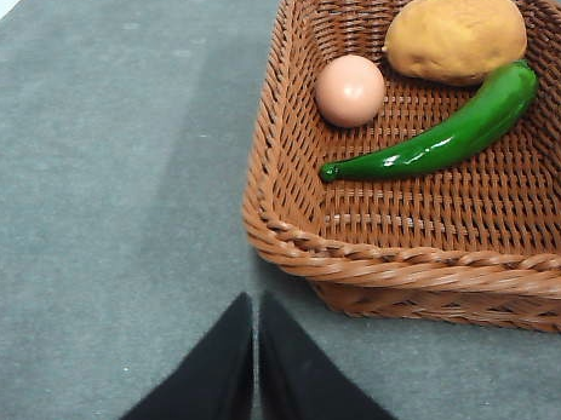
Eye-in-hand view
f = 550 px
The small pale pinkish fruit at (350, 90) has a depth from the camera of 32.7 cm.
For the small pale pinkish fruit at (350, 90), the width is 4.2 cm.
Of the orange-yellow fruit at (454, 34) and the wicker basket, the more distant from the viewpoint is the orange-yellow fruit.
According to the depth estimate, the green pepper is 30.5 cm from the camera.
